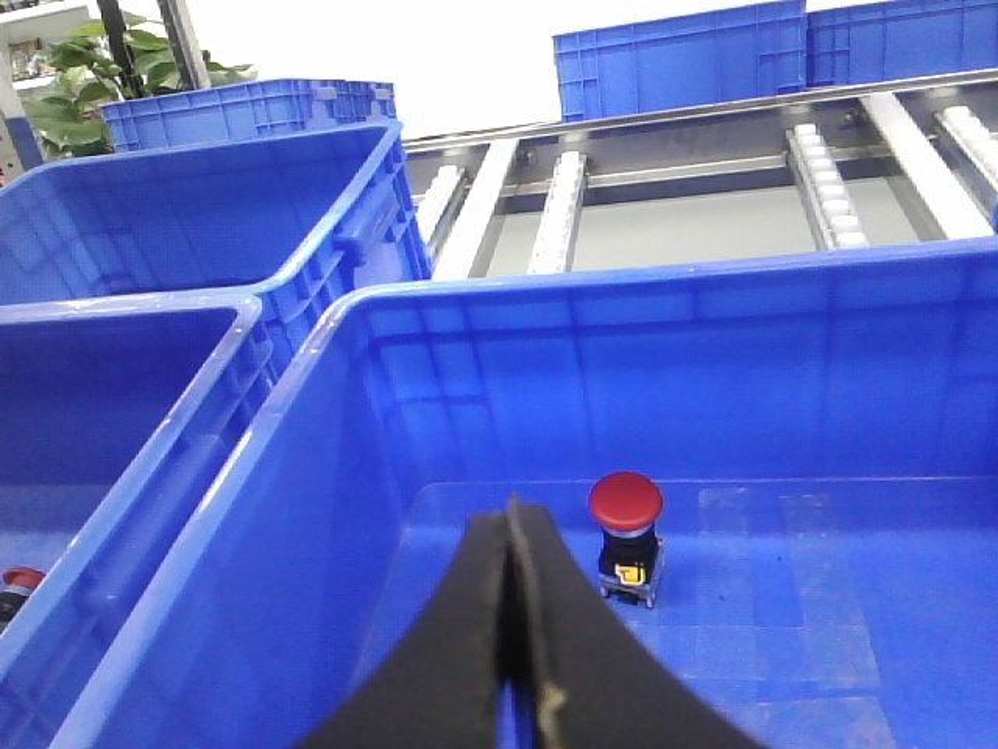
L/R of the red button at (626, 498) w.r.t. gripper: Right.
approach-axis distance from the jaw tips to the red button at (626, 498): 26 cm.
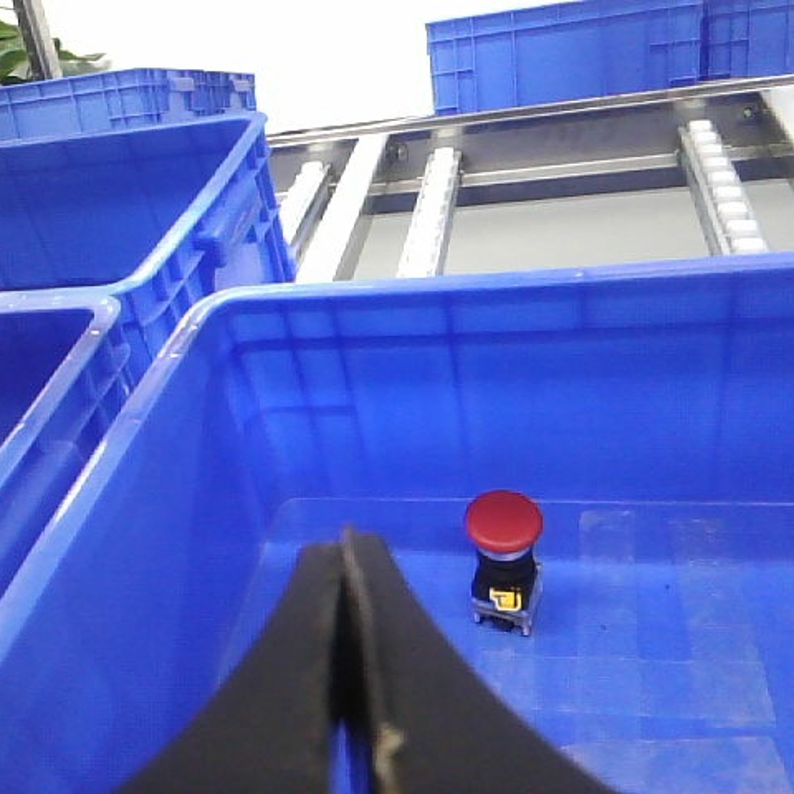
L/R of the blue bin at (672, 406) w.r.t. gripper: Right.
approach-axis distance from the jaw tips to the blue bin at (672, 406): 32 cm.
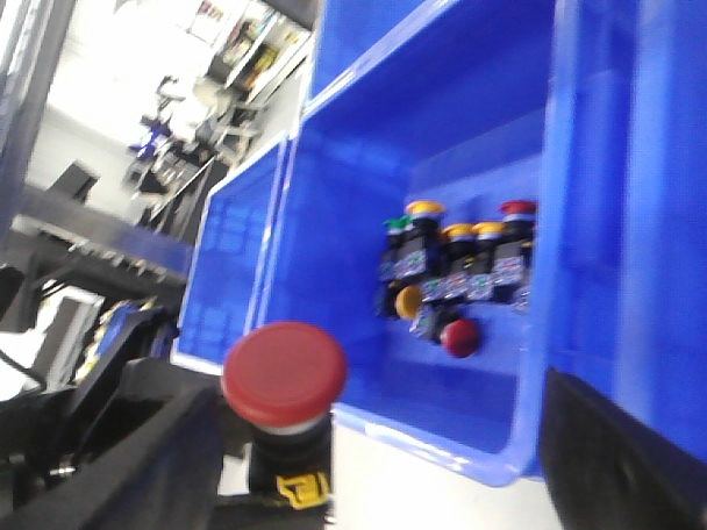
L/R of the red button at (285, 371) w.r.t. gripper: Left.
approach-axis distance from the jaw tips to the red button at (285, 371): 5 cm.
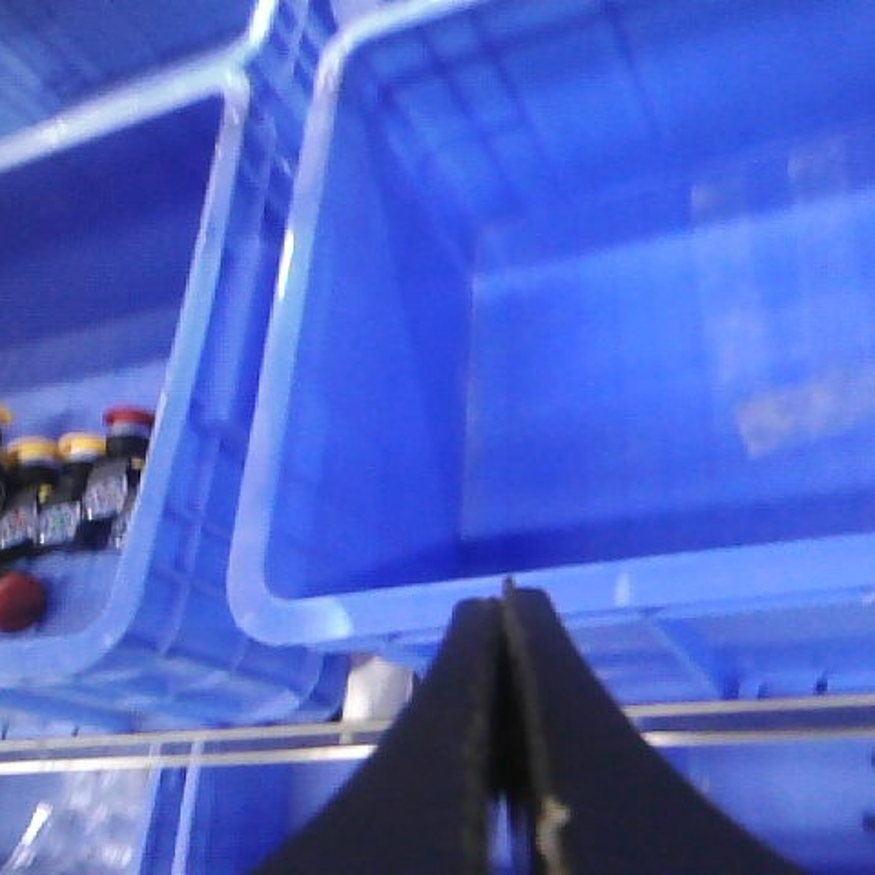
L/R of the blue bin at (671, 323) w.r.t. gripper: Right.
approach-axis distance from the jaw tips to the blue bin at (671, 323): 39 cm.
